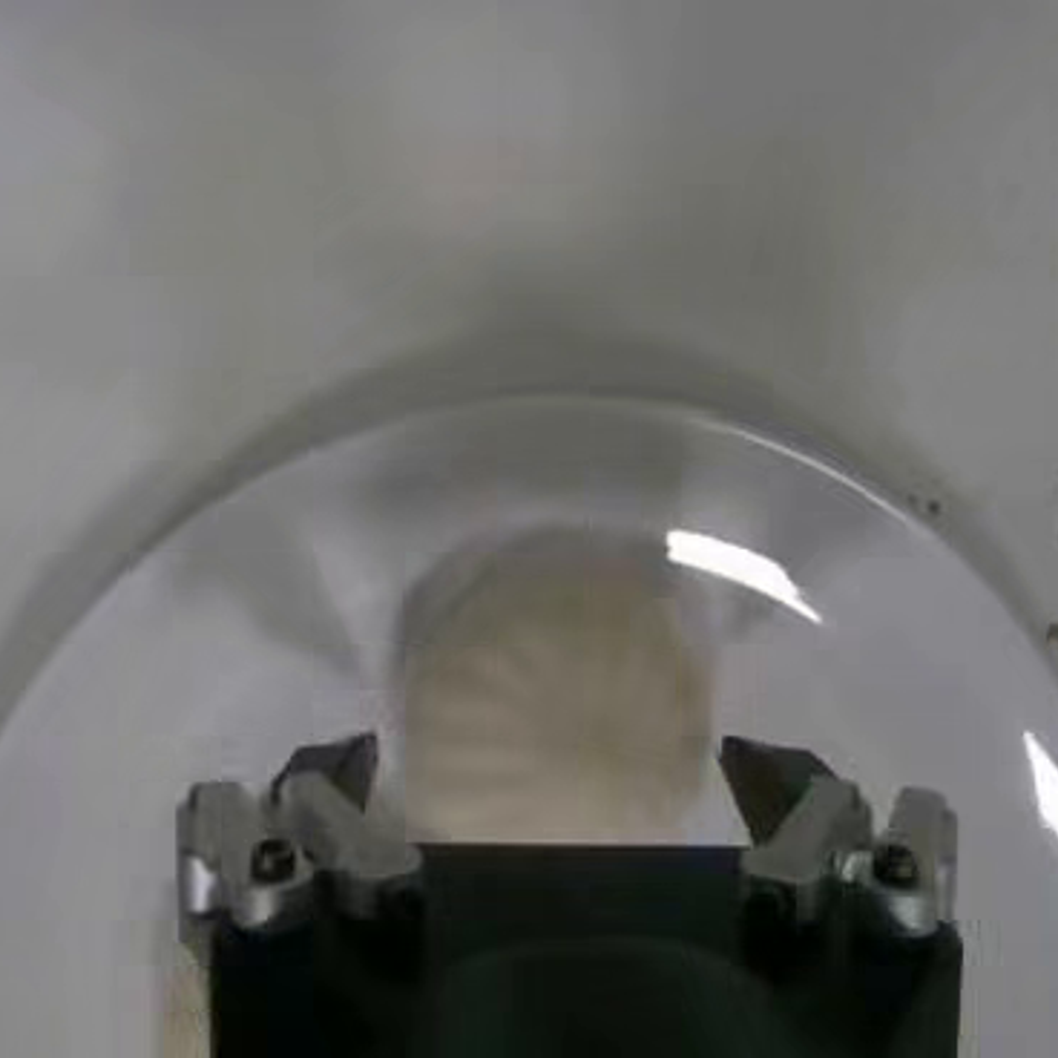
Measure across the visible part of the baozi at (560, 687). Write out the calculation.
Actual size ~ 8.1 cm
Edge pixels: (401, 687), (708, 687)
Size in pixels = 708 - 401 = 307 px
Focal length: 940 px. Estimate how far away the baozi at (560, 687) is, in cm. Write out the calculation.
Distance = focal length * actual size / size in pixels = 940 * 8.1 / 307 = 24.8 cm
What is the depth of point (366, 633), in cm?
23.6
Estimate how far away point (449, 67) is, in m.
0.252
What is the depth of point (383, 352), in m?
0.250
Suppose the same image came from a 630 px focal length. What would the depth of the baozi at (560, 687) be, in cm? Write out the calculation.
Distance = focal length * actual size / size in pixels = 630 * 8.1 / 307 = 16.6 cm
